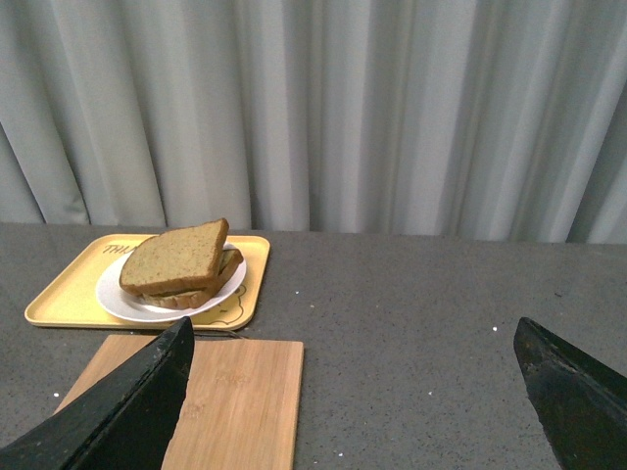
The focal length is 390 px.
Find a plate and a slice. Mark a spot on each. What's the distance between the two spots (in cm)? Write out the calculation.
Plate: at (119, 303), depth: about 51.3 cm
Slice: at (179, 259), depth: about 50.9 cm
Difference in the image plane: about 10.1 cm
Depth difference = 51.3 - 50.9 = 0.4 cm
Distance = sqrt(difference in the image plane^2 + depth difference^2) = sqrt(10.1^2 + 0.4^2) = 10.1 cm
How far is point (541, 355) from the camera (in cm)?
8.9
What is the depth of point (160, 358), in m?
0.081
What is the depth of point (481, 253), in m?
0.667
